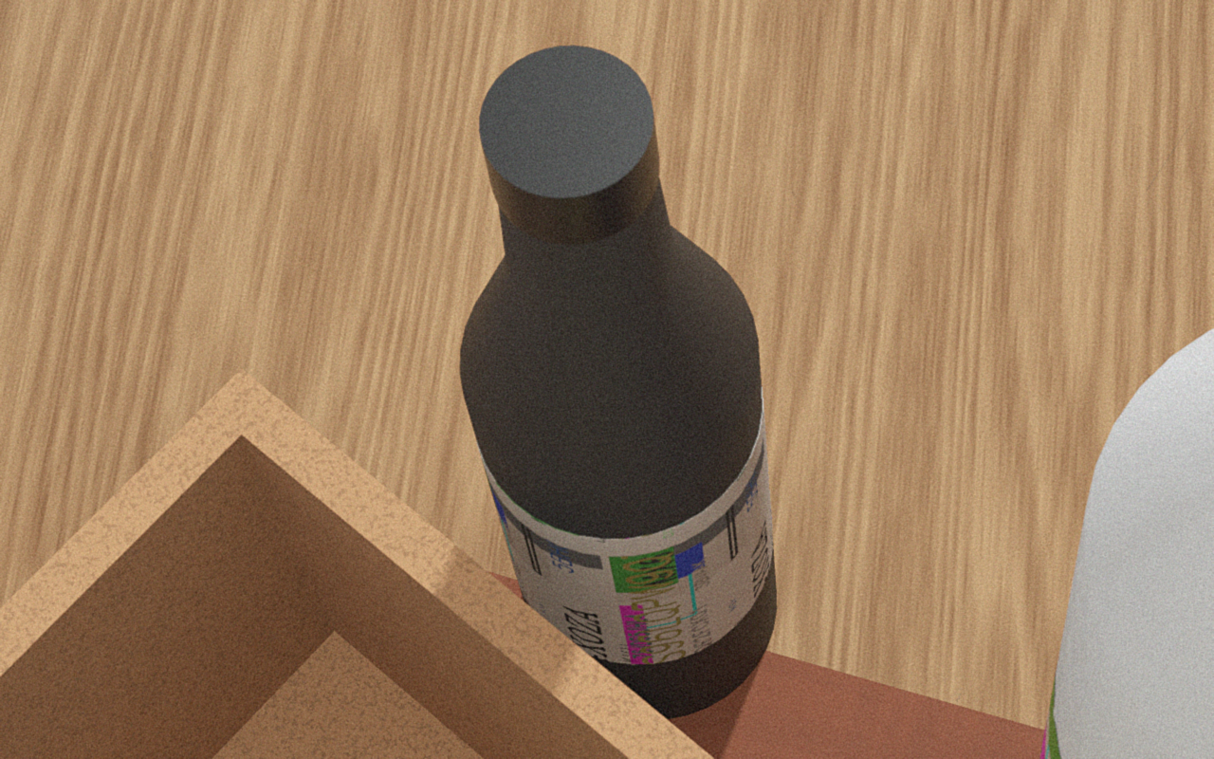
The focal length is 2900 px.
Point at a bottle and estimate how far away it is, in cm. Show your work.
Position in the image: (617, 393)
Edges: (463, 395), (760, 370)
Apparent size = √((760 − 463)² + (395 − 370)²) = 298 px
True size ≈ 5.9 cm
Distance from the camera = focal length × true size / apparent size = 2900 × 5.9 / 298 = 57.4 cm
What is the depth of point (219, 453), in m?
0.59
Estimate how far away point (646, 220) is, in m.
0.51
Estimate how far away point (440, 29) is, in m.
0.78
